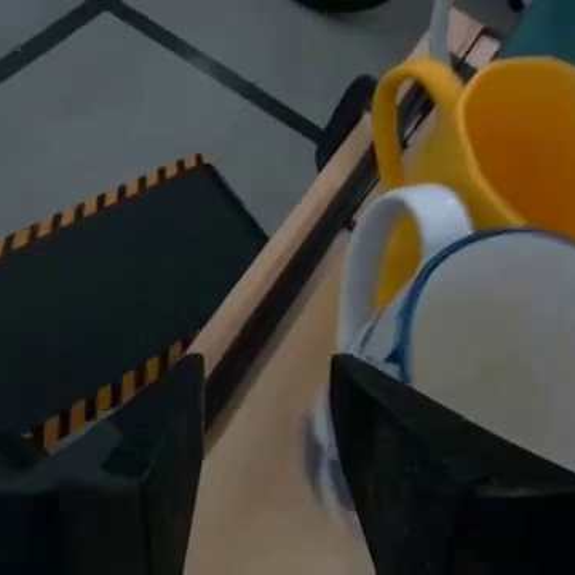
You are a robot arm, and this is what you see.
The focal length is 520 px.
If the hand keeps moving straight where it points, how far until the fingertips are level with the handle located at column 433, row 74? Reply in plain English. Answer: The along-axis distance from the fingertips to the handle located at column 433, row 74 works out to 4.1 inches.
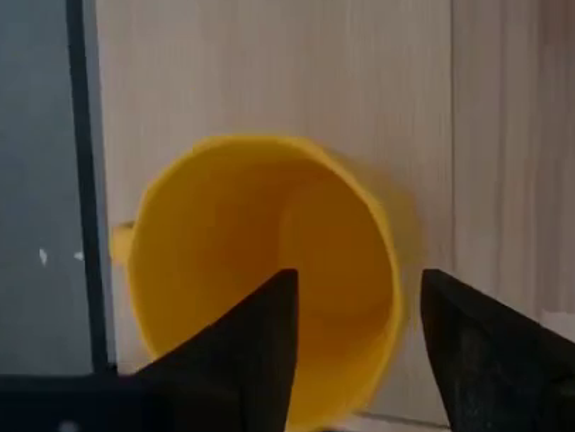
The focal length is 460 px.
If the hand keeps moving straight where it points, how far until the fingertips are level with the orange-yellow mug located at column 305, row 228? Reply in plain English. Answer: The along-axis distance from the fingertips to the orange-yellow mug located at column 305, row 228 works out to 4.3 inches.
